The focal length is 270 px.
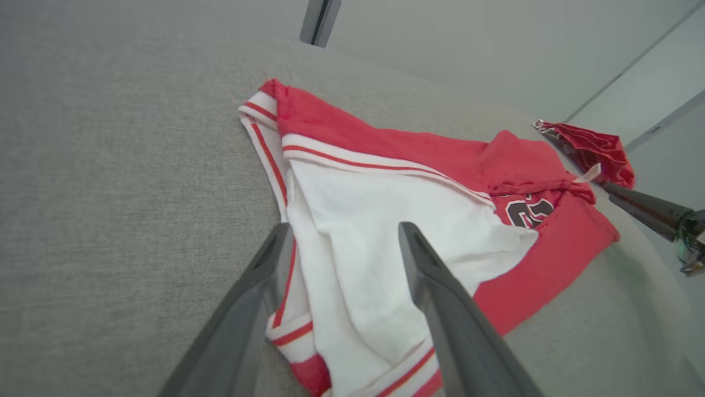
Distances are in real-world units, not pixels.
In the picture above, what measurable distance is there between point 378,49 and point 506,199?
1.831 feet

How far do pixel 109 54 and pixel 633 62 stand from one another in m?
1.368

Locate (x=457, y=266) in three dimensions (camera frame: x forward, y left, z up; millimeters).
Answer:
(168, -65, -35)

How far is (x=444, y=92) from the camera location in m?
0.406

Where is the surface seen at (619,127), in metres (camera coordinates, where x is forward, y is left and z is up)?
(0.969, -1.010, 0.318)

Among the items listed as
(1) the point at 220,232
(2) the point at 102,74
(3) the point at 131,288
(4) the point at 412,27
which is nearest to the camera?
(3) the point at 131,288

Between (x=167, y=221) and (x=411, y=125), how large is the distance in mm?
234

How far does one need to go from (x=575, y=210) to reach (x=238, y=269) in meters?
0.353

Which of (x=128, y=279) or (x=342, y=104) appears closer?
(x=128, y=279)

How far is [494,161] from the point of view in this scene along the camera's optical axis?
0.266 m

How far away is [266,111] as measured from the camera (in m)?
0.179

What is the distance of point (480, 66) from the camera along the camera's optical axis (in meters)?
0.757

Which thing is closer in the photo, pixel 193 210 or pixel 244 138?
pixel 193 210

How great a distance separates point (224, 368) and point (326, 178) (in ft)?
0.396

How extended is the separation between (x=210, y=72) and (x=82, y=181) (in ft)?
0.417

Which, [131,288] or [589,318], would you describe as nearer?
[131,288]

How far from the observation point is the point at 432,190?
7.57 inches

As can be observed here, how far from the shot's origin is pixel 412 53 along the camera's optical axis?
68.1 centimetres

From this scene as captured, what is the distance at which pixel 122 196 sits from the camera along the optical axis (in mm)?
126

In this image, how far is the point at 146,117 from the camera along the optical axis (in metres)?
0.157

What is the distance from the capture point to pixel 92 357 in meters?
0.092

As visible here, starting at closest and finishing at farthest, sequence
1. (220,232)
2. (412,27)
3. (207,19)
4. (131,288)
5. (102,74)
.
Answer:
(131,288)
(220,232)
(102,74)
(207,19)
(412,27)

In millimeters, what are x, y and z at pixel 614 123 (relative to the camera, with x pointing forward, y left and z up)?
(973, -997, 333)
